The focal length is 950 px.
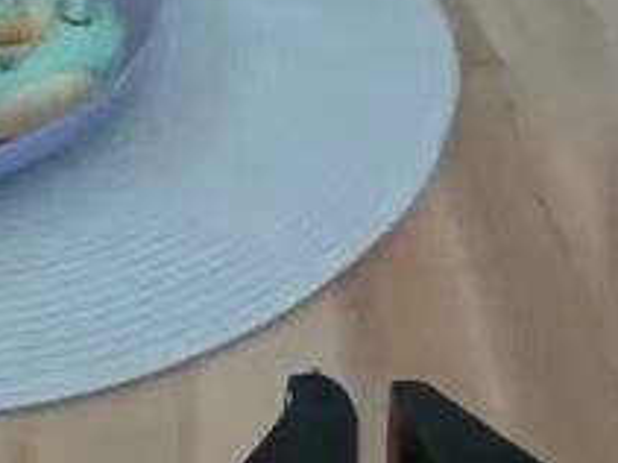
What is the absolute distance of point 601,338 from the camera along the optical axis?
11.20 inches

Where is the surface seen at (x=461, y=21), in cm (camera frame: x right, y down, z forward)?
(6.4, -8.9, 41.1)

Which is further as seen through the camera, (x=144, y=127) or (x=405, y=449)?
(x=144, y=127)

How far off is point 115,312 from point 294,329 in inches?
2.11

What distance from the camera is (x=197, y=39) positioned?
0.390m

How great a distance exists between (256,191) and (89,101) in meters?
0.065

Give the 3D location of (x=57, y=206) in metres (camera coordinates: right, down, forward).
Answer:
(-0.085, -0.008, 0.315)

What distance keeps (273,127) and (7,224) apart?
0.102 metres

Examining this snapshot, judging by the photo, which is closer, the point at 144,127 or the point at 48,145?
the point at 48,145

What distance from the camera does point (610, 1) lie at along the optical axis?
428 millimetres

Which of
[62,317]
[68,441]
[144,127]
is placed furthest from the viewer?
[144,127]

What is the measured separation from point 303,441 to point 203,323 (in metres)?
0.194

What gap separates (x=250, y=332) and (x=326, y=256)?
0.126 ft

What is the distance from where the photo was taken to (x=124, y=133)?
0.344 meters

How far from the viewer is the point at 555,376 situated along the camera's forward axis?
273 mm

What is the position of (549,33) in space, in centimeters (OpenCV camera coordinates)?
(10.1, -8.3, 40.7)

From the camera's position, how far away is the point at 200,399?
263 mm

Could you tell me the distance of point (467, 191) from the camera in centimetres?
33.1

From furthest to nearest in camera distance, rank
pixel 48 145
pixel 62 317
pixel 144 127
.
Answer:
pixel 144 127
pixel 48 145
pixel 62 317

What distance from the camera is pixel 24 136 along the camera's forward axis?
30.3cm

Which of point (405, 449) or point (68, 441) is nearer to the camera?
point (405, 449)

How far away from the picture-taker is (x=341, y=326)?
28.4cm

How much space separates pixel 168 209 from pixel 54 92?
0.184ft
